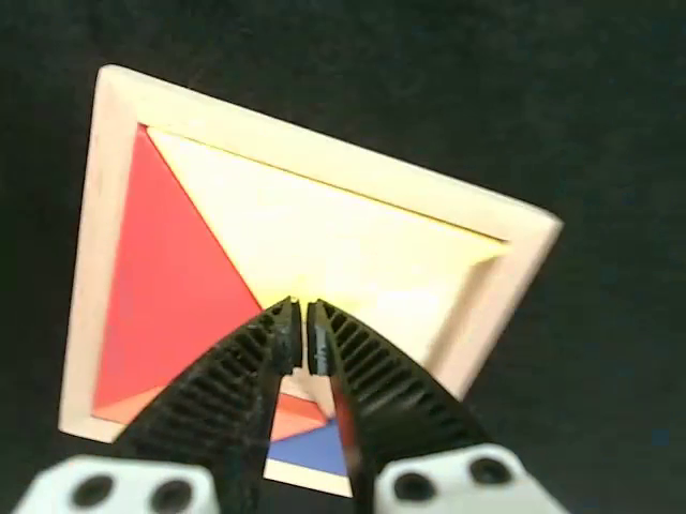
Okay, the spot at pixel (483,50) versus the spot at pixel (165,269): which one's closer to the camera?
spot at pixel (483,50)

